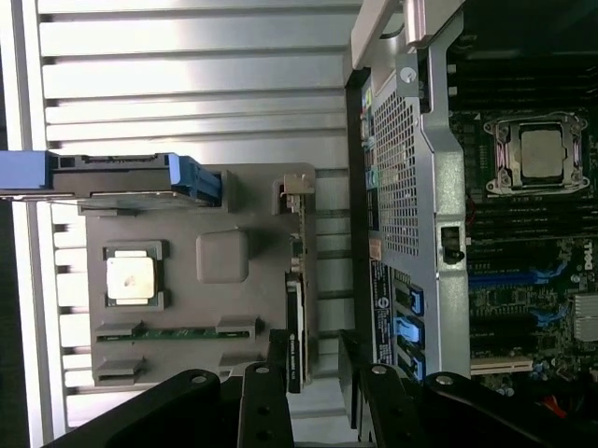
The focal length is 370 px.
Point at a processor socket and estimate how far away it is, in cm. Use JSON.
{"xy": [538, 148], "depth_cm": 33.9}
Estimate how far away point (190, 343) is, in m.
0.352
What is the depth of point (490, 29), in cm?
29.0
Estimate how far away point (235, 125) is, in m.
0.356
